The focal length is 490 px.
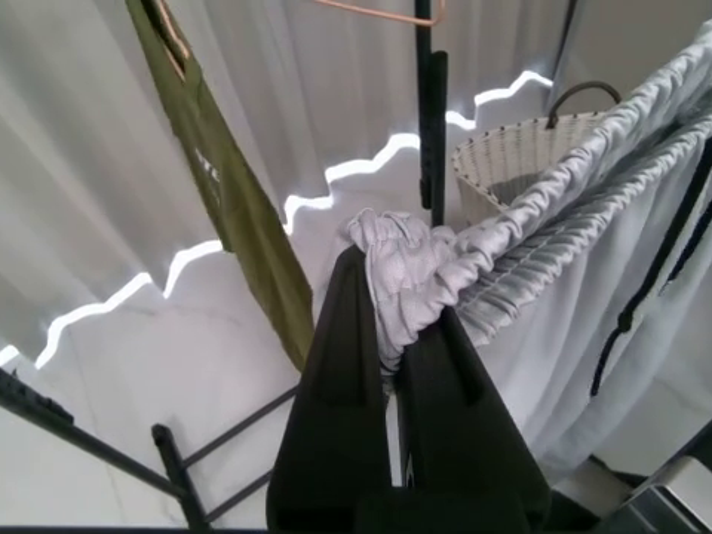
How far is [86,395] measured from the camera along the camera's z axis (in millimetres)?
1256

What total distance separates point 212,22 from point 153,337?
84.2cm

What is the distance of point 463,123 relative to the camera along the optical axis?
1735mm

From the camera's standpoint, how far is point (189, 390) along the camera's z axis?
122.9 cm

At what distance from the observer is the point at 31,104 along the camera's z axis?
39.16 inches

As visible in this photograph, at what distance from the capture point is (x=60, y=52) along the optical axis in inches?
37.81

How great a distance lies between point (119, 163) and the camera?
3.898ft

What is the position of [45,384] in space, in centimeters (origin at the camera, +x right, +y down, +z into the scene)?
(-86.6, 32.9, 128.7)

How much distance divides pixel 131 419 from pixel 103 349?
25.4 centimetres

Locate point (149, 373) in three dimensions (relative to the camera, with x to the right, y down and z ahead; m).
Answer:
(-0.561, 0.288, 1.273)

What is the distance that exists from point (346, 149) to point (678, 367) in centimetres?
108.5

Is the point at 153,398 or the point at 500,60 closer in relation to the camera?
the point at 153,398

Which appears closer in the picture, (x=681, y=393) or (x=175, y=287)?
(x=681, y=393)

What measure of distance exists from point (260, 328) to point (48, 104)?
73.2 centimetres

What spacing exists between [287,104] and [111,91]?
1.491 ft

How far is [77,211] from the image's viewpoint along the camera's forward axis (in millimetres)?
1207

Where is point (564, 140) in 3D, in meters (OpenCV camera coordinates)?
(0.445, -0.272, 1.044)

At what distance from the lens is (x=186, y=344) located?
1.313 metres

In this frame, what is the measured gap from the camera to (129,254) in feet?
4.479

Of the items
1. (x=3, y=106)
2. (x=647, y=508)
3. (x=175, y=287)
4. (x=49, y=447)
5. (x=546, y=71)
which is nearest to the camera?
(x=647, y=508)

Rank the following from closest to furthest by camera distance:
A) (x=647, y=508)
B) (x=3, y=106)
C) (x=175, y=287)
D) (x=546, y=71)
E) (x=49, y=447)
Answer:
(x=647, y=508), (x=3, y=106), (x=49, y=447), (x=175, y=287), (x=546, y=71)

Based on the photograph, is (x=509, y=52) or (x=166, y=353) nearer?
(x=166, y=353)

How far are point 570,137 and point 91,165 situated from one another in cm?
111.2
